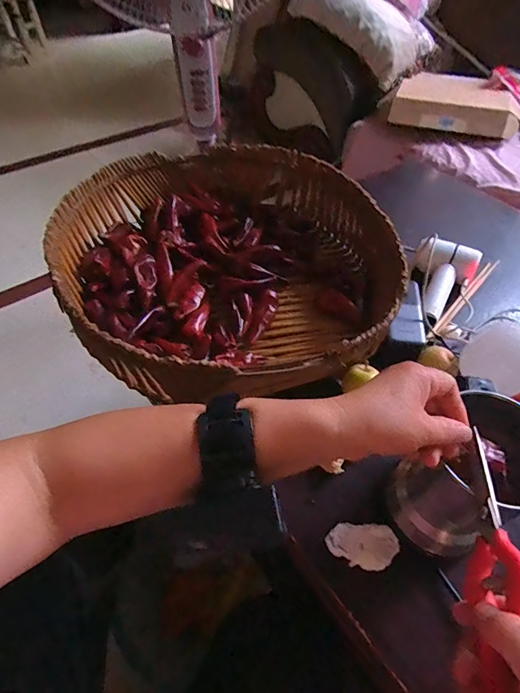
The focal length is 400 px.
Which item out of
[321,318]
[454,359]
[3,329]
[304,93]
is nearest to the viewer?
[454,359]

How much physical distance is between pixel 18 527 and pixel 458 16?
2.647 metres

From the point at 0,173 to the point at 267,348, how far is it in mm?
2217

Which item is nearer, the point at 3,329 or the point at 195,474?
the point at 195,474

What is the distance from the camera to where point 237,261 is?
0.611 m

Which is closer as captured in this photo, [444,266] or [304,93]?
[444,266]

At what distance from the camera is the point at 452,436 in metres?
0.296

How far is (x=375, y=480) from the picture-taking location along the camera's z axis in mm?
478

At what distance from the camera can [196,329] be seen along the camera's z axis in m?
0.552

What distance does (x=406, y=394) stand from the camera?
0.930 feet

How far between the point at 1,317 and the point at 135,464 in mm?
1424

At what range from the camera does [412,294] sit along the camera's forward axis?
24.09 inches

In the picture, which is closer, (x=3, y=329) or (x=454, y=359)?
(x=454, y=359)

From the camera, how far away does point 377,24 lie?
1508mm

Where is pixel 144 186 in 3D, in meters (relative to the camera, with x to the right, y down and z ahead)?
(-0.207, -0.285, 0.717)

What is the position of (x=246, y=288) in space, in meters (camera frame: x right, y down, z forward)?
(-0.020, -0.086, 0.594)

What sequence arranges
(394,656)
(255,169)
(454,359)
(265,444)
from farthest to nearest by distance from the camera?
1. (255,169)
2. (454,359)
3. (394,656)
4. (265,444)

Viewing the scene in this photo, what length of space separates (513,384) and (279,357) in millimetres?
293

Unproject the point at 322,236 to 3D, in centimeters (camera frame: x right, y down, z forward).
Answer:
(11.7, -20.6, 74.9)

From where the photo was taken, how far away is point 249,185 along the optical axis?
2.473 feet

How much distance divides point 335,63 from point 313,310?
152.7 cm

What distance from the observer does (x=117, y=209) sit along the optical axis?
27.41 inches

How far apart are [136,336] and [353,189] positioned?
1.397ft
